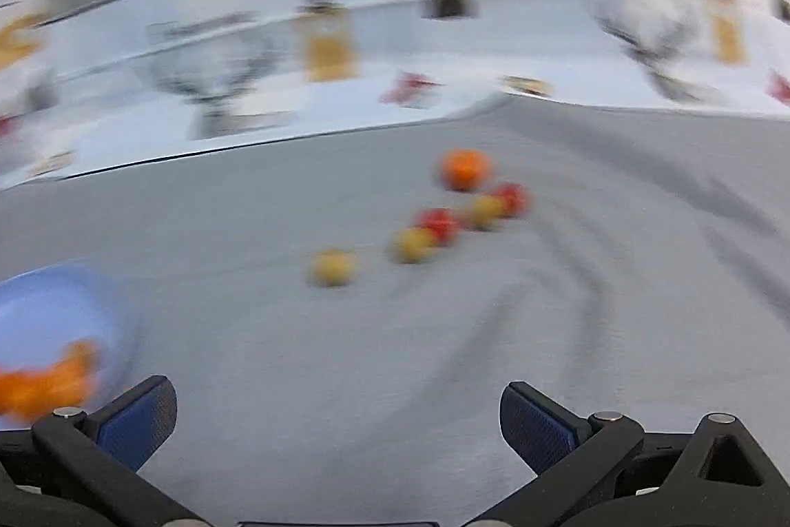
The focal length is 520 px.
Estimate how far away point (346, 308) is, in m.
0.366
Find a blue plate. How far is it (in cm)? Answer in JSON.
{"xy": [20, 324], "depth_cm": 37.3}
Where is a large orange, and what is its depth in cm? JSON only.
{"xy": [464, 168], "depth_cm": 44.2}
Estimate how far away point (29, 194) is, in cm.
55.6
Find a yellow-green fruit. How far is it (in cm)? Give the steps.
Pixel: (334, 268)
Edge pixels: (312, 267), (355, 267)
Apparent size = 355 - 312 = 43 px
Real size ≈ 3.3 cm
Depth = focal length * real size / apparent size = 520 * 3.3 / 43 = 39.9 cm
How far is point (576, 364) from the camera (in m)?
0.297
